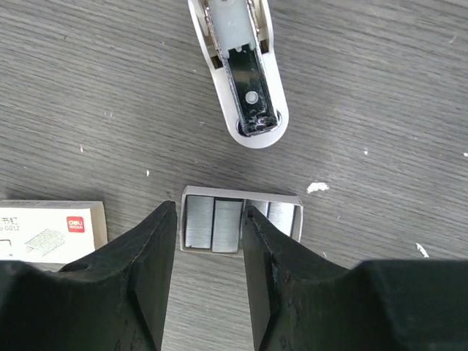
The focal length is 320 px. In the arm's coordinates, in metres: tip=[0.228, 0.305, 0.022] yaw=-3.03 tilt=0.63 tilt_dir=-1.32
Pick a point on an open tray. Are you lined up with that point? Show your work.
Open tray: pixel (240, 195)
Where the gripper would land if it went straight down: (208, 212)
Error right in the picture ~ 0.015 m
Error up in the picture ~ 0.007 m
Picture right, in the arm's axes = (cos(yaw), sin(yaw)) = (cos(-3.03), sin(-3.03)) = (-0.994, -0.111)
Picture up, in the arm's axes = (-sin(yaw), cos(yaw)) = (0.111, -0.994)
Move = error right * picture right + error up * picture up = 0.015 * (-0.994, -0.111) + 0.007 * (0.111, -0.994) = (-0.014, -0.009) m
Target = tip + move = (0.228, 0.305) + (-0.014, -0.009) = (0.214, 0.296) m
Distance to move = sqrt((-0.014)**2 + (-0.009)**2) = 0.017 m
Lined up (within 0.02 m)? 0.017 < 0.02, so yes
